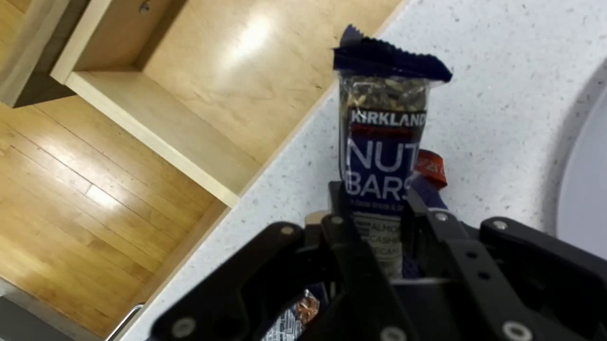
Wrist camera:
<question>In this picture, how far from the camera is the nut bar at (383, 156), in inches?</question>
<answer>Depth: 5.3 in.</answer>
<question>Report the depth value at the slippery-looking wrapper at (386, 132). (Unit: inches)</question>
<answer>Its depth is about 5.2 in.</answer>
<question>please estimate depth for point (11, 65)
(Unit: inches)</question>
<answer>Roughly 9.6 in from the viewpoint.</answer>
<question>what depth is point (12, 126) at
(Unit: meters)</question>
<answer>Close to 1.117 m.</answer>
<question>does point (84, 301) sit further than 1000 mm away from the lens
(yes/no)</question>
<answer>Yes</answer>
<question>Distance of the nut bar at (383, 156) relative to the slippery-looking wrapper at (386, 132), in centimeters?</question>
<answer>Approximately 1.0 cm.</answer>
